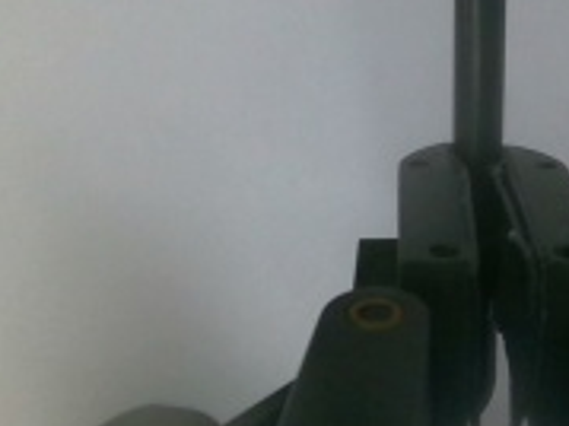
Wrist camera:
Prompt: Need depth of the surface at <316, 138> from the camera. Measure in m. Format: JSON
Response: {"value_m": 0.153}

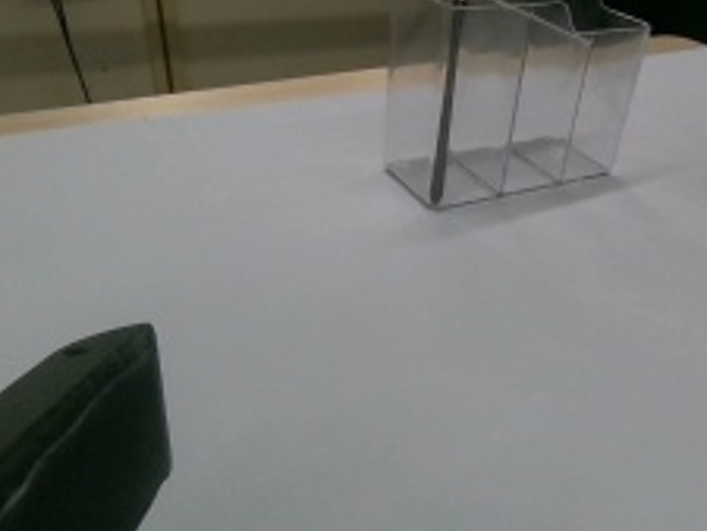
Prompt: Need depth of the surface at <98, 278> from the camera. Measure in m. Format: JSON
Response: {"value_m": 0.298}

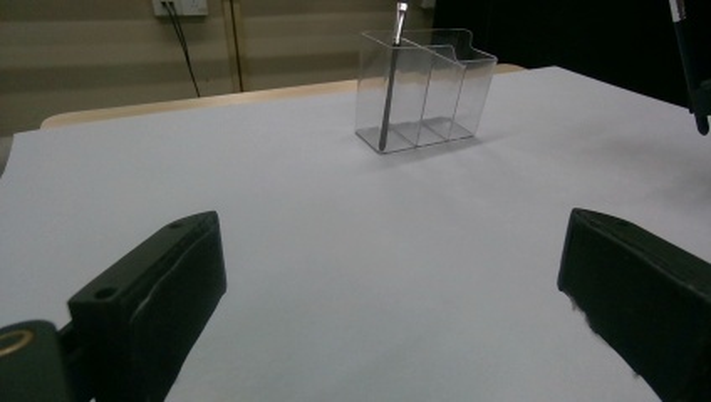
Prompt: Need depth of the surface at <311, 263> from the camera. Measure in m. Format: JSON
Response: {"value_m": 0.234}

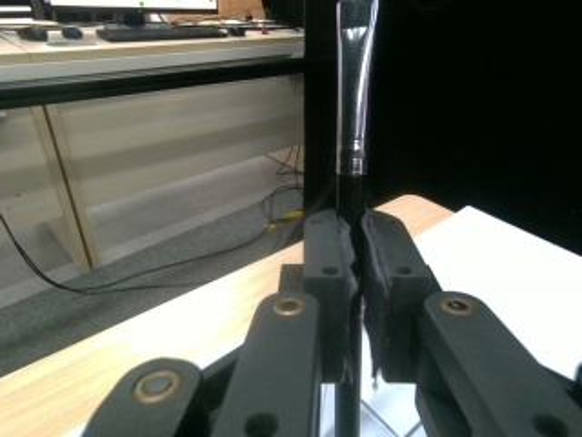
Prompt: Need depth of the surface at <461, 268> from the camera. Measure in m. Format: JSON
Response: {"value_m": 0.448}

